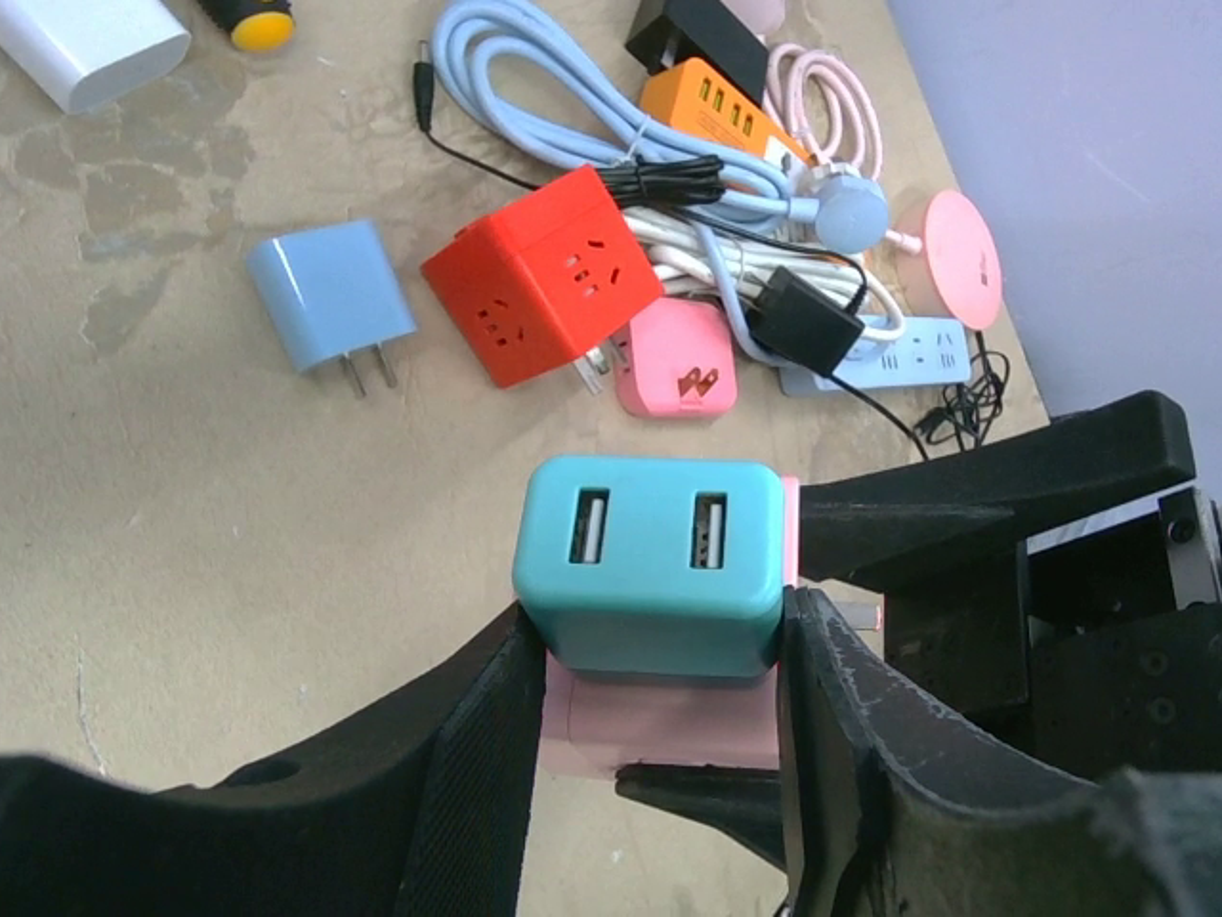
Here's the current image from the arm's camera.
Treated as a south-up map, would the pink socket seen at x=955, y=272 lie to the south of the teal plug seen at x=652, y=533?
Yes.

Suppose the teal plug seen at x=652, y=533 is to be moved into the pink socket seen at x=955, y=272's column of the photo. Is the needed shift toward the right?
Yes.

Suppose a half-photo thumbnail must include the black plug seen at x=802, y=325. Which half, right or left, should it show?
Right.

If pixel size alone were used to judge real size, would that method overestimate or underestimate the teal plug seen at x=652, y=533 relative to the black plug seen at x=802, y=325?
Overestimate.

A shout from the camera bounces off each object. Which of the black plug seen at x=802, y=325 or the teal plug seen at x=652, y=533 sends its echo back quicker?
The teal plug.

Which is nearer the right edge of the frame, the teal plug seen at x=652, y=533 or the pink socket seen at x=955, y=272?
The pink socket.

